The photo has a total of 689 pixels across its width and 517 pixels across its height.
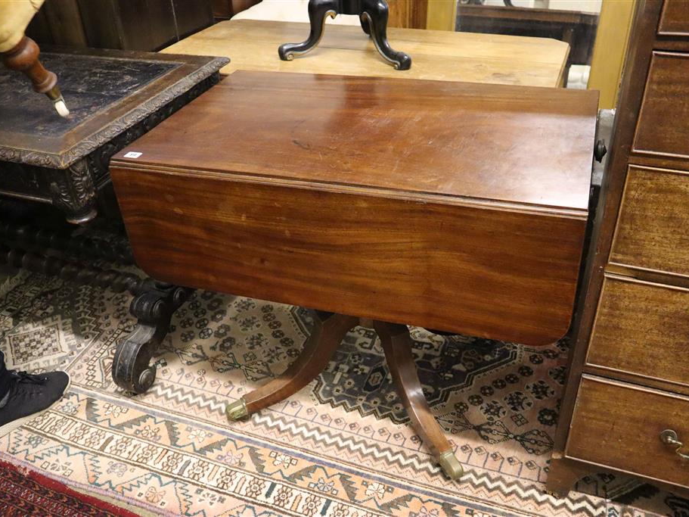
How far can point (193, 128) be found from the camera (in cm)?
128

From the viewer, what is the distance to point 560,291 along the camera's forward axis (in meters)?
1.00

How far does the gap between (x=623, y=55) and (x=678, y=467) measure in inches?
61.3

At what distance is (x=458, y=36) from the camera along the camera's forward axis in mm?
2001

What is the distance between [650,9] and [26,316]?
1.77 metres

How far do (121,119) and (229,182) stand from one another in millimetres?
357

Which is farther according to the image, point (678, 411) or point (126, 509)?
point (126, 509)

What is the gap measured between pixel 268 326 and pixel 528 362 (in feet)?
2.33

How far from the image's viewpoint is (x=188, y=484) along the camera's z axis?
133 cm

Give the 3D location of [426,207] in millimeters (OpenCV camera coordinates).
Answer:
(131, -81, 1000)

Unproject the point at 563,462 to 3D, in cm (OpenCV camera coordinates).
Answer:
(43, 39, 121)

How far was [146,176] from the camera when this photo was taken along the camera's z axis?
1165mm

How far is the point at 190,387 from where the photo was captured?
1.58 metres

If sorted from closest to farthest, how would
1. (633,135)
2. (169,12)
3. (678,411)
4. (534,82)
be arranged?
1. (633,135)
2. (678,411)
3. (534,82)
4. (169,12)

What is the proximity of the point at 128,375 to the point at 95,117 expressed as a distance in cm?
61

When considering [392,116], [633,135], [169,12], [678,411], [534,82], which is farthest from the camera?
[169,12]

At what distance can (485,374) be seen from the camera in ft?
5.14

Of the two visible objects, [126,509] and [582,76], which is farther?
[582,76]

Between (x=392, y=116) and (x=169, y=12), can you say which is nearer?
(x=392, y=116)

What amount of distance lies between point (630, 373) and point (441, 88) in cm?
73

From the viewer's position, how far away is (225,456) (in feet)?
4.57

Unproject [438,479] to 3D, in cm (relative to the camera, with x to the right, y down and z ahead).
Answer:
(20, 47, 132)

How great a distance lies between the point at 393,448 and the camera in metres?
1.39
